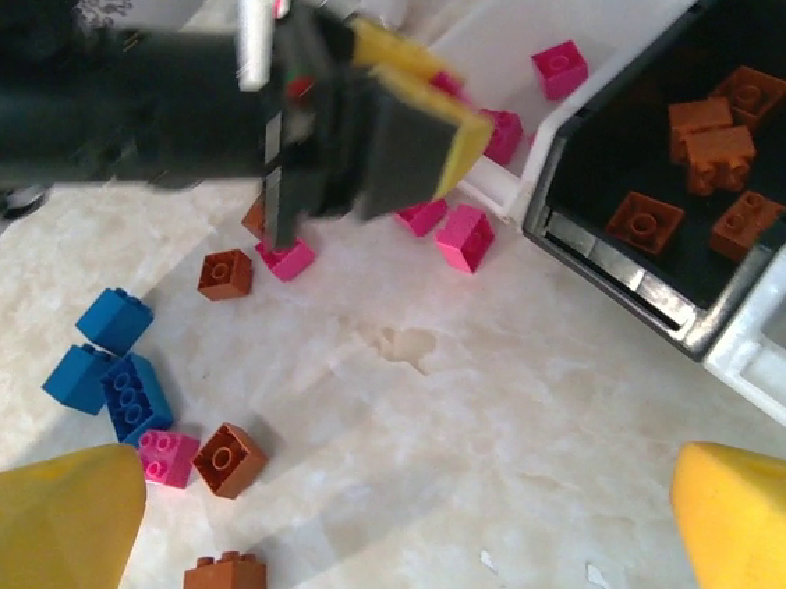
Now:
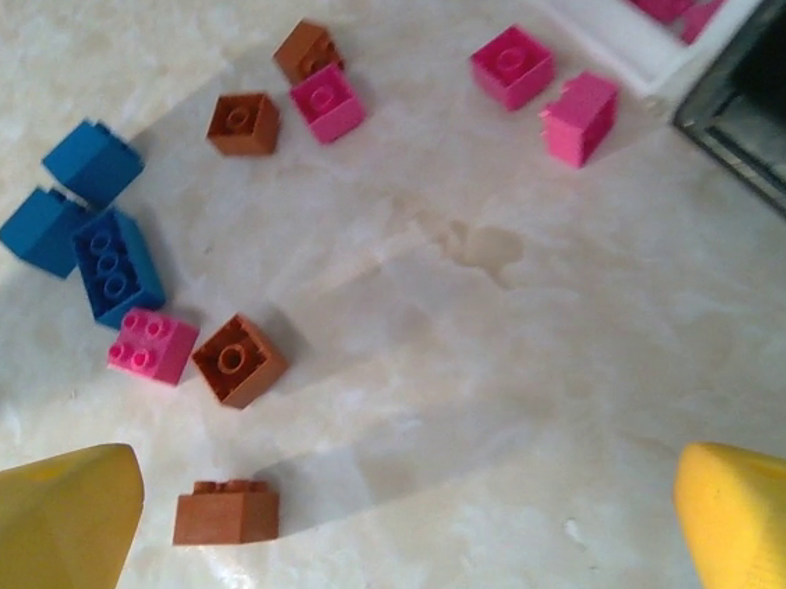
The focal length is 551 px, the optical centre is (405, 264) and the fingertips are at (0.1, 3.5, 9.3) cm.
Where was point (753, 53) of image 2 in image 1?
[554, 182]
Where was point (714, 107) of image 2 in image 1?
[543, 221]
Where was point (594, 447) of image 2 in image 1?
[497, 489]
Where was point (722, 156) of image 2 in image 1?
[558, 254]
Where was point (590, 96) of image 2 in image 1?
[464, 221]
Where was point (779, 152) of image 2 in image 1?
[590, 248]
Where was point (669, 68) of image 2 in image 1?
[511, 196]
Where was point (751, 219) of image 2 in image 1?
[595, 296]
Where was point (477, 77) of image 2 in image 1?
[391, 216]
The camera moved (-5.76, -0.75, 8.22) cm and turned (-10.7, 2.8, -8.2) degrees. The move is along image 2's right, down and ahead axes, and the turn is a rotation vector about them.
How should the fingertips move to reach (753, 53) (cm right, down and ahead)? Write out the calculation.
Same point in image 1: (554, 182)
Lens distortion: small
Corrected for the turn = (554, 182) rotated by (10.7, -2.8, 8.2) degrees = (549, 96)
Disparity in x = 549 - 753 = -204 px
Pixels from centre = 549 - 405 = 144 px
Depth = (focal length * move right - pixels from centre * move ahead) / disparity = (551 * (-5.76) - 144 * 8.22) / (-204) = (-3173.76 - 1183.68) / (-204) = -4357.44 / (-204) = 21.4 cm
Right of the camera ~ 13.7 cm
Down from the camera ~ -8.3 cm
From the fingertips = (right, down, depth) - fingertips = (13.7, -8.3, 21.4) - (0.1, 3.5, 9.3) = (13.6, -11.8, 12.1) cm
Between the fingers? no
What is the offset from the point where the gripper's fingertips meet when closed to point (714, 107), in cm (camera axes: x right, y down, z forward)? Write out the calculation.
Same point in image 1: (543, 221)
Lens distortion: small
Corrected for the turn = (543, 221) rotated by (10.7, -2.8, 8.2) degrees = (531, 135)
Disparity in x = 531 - 714 = -183 px
Pixels from centre = 531 - 405 = 126 px
Depth = (focal length * move right - pixels from centre * move ahead) / disparity = (551 * (-5.76) - 126 * 8.22) / (-183) = (-3173.76 - 1035.72) / (-183) = -4209.48 / (-183) = 23.0 cm
Right of the camera = (x - centre x) * depth / focal length = (714 - 405) * 23.0 / 551 = 12.9 cm
Down from the camera = (y - centre y) * depth / focal length = (107 - 264) * 23.0 / 551 = -6.6 cm
From the fingertips = (right, down, depth) - fingertips = (12.9, -6.6, 23.0) - (0.1, 3.5, 9.3) = (12.8, -10.1, 13.7) cm
Between the fingers? no
